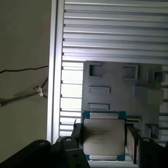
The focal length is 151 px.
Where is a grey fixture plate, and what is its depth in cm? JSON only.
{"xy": [122, 88], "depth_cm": 41.6}
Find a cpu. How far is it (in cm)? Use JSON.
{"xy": [103, 136], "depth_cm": 15.6}
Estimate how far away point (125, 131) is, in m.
0.16
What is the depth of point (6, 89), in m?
1.26
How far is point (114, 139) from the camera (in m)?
0.16
